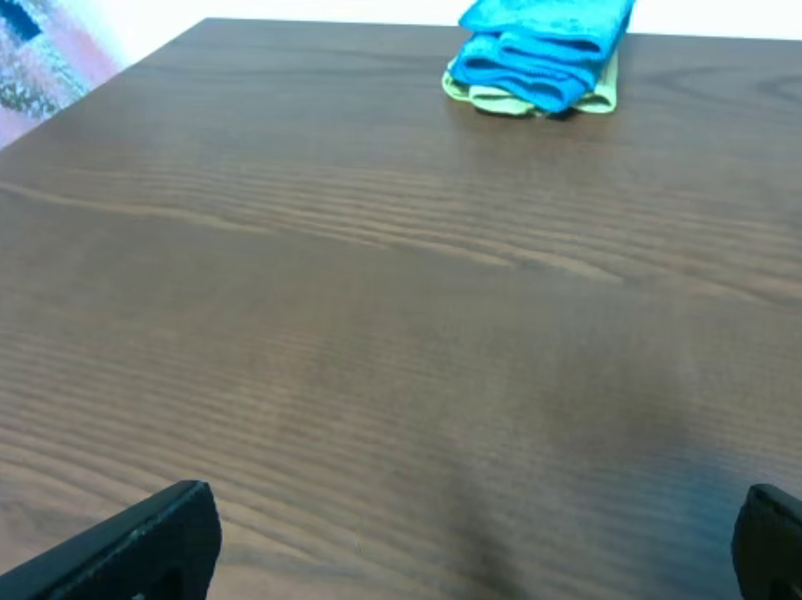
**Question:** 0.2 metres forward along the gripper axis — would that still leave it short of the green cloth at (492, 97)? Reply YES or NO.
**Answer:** YES

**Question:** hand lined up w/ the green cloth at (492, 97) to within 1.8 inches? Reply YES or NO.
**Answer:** YES

